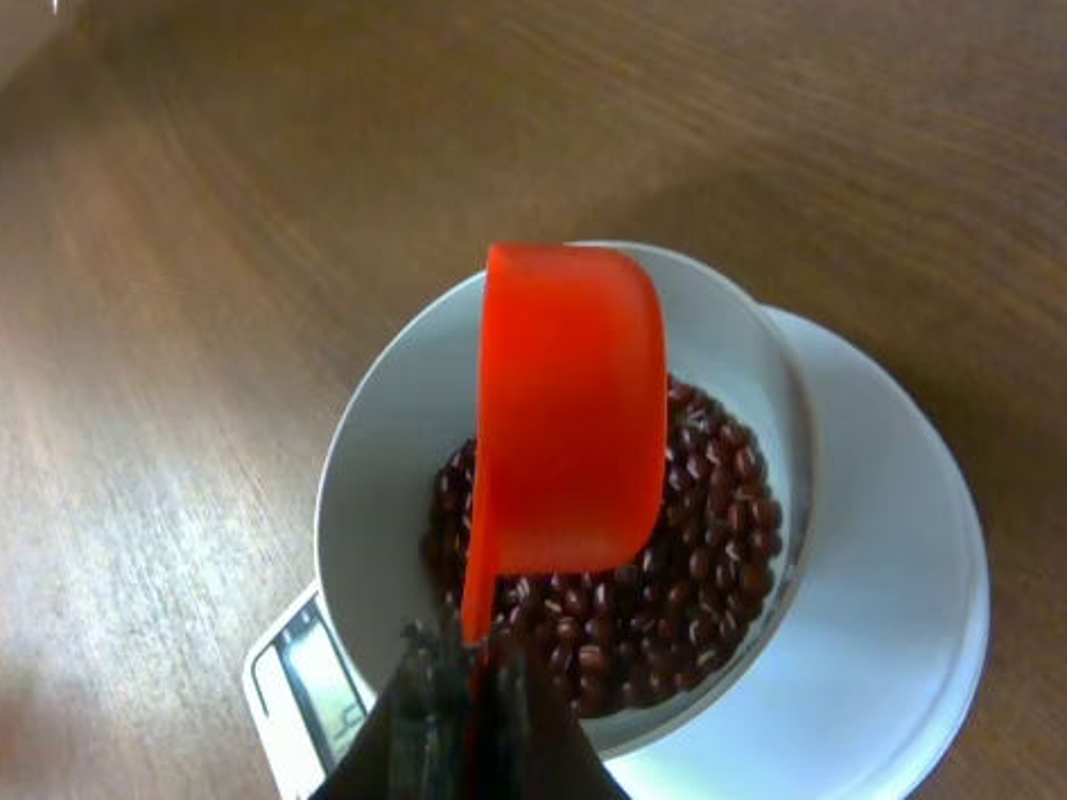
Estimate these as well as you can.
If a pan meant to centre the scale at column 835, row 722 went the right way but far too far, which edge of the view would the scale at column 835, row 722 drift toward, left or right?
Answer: left
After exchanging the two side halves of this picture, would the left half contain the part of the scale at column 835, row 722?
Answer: yes
